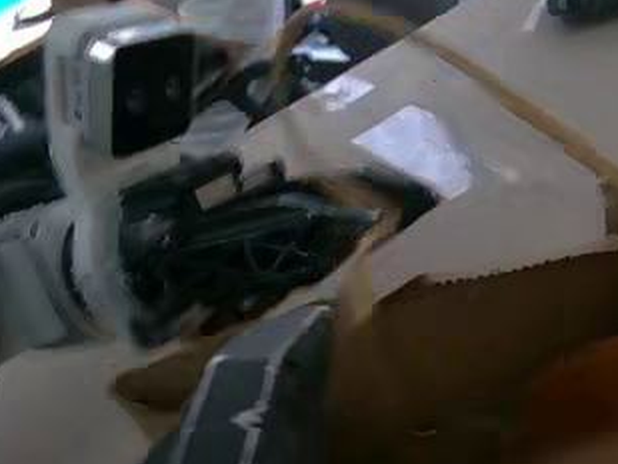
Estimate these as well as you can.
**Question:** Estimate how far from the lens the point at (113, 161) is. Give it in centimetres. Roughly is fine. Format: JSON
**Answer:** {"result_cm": 30}

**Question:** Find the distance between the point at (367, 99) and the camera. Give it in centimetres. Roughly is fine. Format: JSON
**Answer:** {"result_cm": 66}

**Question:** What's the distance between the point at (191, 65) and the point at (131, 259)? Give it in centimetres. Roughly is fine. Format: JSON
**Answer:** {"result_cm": 7}

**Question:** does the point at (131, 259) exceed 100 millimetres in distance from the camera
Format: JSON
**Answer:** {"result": true}

